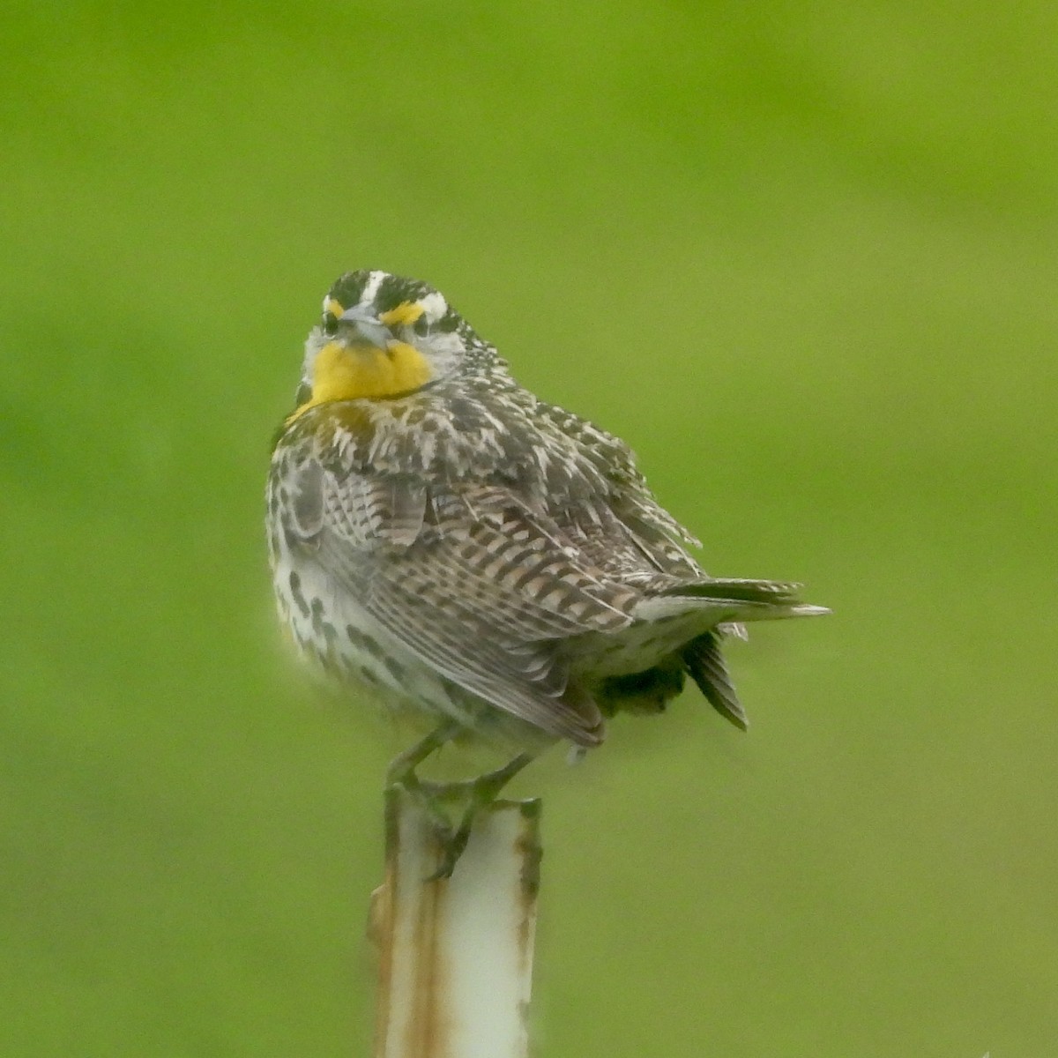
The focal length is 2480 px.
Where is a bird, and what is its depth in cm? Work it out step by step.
Pixel: (481, 548)
Endpoints: (303, 358), (735, 726)
Apparent span = √((735 − 303)² + (726 − 358)²) = 567 px
True span ≈ 16.5 cm
Distance = focal length × true span / apparent span = 2480 × 16.5 / 567 = 72.2 cm
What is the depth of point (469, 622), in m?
0.682
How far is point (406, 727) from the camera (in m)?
0.738
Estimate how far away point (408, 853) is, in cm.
67.7
